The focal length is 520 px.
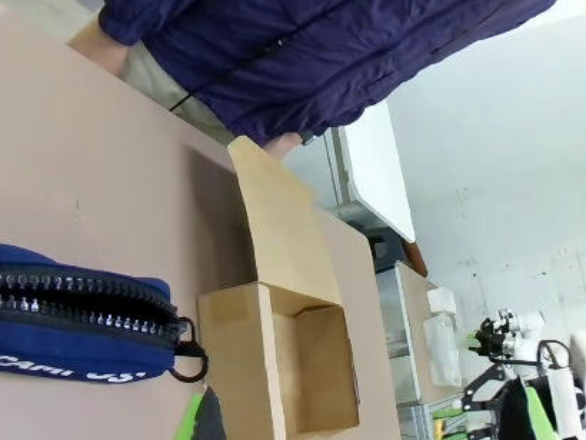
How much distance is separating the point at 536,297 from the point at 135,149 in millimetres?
3191

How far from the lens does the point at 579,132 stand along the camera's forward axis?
8.891ft

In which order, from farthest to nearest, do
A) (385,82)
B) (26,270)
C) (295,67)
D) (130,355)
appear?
1. (385,82)
2. (295,67)
3. (130,355)
4. (26,270)

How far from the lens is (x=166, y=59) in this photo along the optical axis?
2.290ft

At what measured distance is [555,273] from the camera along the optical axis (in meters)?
3.112

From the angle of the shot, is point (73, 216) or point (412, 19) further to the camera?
point (412, 19)

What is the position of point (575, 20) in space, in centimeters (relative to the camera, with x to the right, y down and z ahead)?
(114.1, -83.6, 179.8)

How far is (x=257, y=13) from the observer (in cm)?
63.2

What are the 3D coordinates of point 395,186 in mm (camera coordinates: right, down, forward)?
(333, -111, 1669)

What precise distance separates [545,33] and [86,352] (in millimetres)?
2140

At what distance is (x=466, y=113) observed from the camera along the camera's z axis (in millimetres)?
2475

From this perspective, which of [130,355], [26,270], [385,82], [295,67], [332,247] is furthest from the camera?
[332,247]

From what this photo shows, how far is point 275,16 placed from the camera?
633mm

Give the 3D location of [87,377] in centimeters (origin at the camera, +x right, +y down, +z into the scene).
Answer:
(-17.5, 13.1, 40.0)

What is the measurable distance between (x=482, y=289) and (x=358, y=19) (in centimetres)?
302.1

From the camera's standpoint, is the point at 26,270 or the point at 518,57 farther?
the point at 518,57

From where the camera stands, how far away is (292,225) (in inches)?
27.83

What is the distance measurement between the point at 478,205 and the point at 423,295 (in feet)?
4.625

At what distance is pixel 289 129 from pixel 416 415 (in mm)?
1501

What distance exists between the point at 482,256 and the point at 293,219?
2925 mm

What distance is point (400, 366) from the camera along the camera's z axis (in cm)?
197.2

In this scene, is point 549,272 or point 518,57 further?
point 549,272

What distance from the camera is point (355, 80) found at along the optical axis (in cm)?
73.4
